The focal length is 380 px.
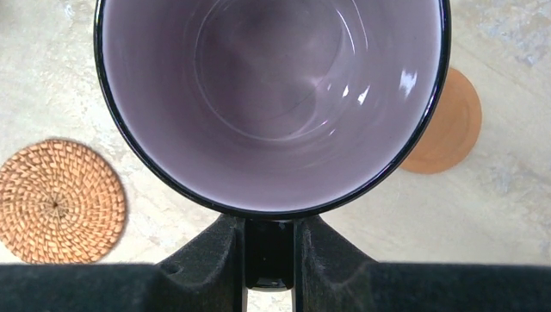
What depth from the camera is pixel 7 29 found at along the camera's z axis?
28.9cm

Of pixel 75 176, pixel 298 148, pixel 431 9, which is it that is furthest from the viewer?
pixel 75 176

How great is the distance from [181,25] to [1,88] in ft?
0.834

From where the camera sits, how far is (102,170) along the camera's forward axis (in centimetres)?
29.8

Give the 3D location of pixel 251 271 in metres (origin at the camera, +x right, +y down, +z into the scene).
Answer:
(-0.007, 0.035, 0.115)

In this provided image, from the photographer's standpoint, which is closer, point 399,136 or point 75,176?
point 399,136

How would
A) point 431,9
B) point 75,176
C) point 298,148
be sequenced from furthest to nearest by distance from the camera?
point 75,176
point 298,148
point 431,9

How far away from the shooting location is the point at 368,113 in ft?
0.403

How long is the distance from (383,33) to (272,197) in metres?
0.064

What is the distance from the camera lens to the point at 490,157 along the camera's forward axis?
0.316 meters

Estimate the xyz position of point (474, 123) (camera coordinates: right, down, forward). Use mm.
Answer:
(164, -26, 306)

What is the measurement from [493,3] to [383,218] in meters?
0.198

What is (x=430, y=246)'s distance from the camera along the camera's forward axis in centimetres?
32.0

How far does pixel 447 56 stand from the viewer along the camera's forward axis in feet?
0.311

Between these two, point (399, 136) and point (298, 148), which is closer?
point (399, 136)

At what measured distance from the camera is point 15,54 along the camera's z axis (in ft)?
0.955

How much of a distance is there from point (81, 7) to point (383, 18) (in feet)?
0.866

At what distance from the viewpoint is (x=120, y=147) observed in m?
0.301

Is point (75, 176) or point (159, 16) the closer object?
point (159, 16)

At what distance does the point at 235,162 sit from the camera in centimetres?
12.2

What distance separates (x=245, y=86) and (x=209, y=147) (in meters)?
0.034

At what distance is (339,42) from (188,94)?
0.059 meters

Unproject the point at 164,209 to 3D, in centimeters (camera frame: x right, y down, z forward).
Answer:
(-9.1, 4.4, 30.7)
